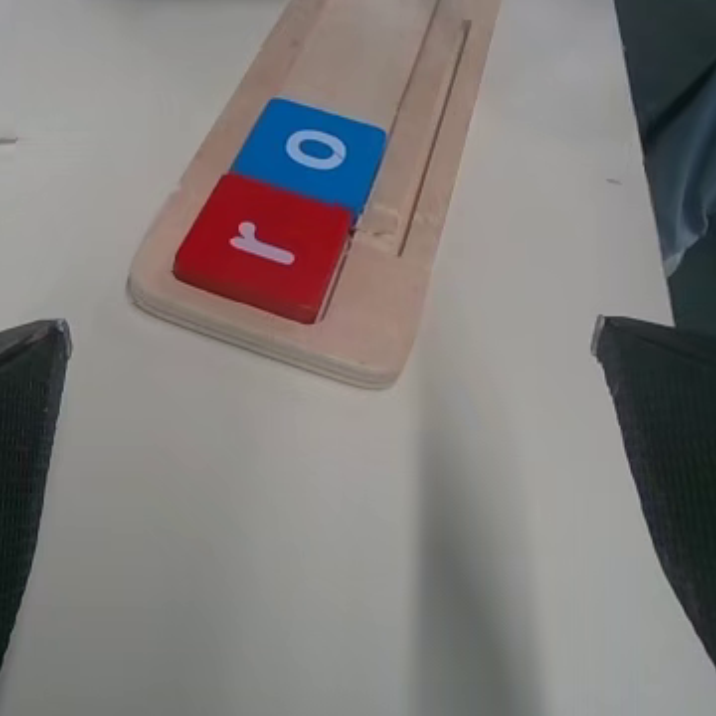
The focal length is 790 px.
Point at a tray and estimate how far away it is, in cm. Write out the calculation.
Location: (400, 191)
Opposite edges: (219, 119), (450, 192)
Apparent size = sqrt((450 - 219)**2 + (192 - 119)**2) = 242 px
Physical size ~ 5.7 cm
Distance from the camera = focal length * physical size / apparent size = 790 * 5.7 / 242 = 18.6 cm
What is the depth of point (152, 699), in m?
0.109
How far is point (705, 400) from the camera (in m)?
0.079
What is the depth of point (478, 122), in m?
0.211
